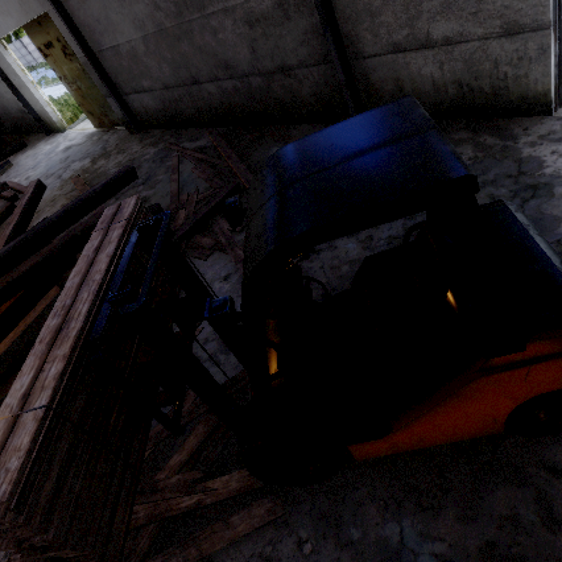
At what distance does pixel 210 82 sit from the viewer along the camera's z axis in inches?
358

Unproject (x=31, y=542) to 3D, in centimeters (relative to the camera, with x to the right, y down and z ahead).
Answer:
(-130, 133, 232)

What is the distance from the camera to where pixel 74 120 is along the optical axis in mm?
17573

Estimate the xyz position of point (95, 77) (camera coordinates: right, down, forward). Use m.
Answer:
(-5.61, -6.19, 11.91)

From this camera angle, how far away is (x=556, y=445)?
323 centimetres

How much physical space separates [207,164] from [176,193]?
98 centimetres

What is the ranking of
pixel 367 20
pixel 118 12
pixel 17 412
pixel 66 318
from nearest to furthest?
pixel 17 412 → pixel 66 318 → pixel 367 20 → pixel 118 12

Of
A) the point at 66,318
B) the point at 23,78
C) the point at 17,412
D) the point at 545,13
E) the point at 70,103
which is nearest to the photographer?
the point at 17,412

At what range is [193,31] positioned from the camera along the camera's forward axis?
26.8 ft

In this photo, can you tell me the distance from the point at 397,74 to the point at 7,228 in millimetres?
7099

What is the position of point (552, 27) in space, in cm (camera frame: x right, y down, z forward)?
(325, -307, 485)

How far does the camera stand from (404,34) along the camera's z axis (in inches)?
230

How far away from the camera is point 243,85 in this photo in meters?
8.54

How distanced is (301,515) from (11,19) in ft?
52.5

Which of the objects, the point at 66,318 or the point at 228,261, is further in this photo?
the point at 228,261

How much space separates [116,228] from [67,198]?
8.66 m

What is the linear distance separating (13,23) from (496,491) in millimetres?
16739

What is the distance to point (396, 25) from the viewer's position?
580 cm

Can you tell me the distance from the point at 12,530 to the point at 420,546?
253 cm

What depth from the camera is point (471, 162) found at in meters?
5.60

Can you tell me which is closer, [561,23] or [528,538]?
[528,538]

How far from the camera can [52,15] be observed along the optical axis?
1076 cm
